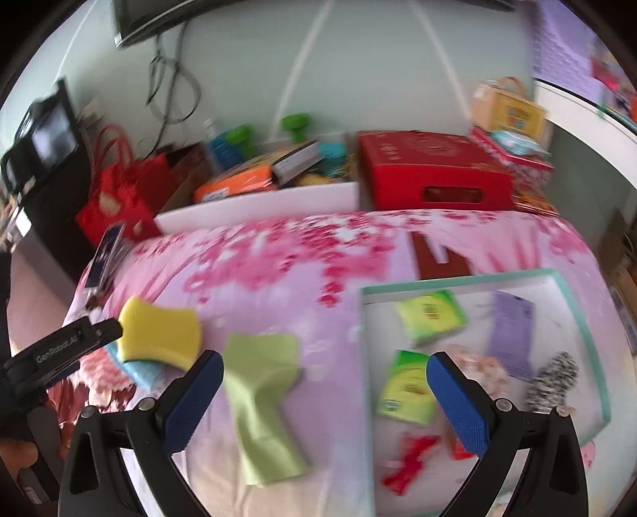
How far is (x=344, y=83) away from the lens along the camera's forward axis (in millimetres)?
469

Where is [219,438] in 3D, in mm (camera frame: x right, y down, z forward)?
(-101, 154, 188)

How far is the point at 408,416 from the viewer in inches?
6.67

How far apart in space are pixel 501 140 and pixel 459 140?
123 millimetres

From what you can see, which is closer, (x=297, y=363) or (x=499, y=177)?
(x=297, y=363)

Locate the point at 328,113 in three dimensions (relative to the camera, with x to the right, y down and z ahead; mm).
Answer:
(16, -438, 537)

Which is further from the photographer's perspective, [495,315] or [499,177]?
[499,177]

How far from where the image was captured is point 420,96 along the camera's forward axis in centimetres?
47.7

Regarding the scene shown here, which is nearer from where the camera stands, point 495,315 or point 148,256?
point 495,315

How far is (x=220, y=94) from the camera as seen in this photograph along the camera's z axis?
46.8 cm

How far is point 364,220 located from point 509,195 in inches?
14.40

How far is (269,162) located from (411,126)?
1.433ft

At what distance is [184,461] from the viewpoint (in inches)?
6.62

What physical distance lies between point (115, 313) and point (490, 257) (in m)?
0.59

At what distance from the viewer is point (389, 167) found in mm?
403

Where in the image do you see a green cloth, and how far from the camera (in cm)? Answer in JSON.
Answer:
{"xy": [262, 393], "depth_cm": 19.6}

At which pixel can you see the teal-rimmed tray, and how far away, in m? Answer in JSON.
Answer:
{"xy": [458, 280], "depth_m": 0.248}

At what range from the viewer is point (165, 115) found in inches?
18.82

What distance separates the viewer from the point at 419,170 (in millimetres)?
402
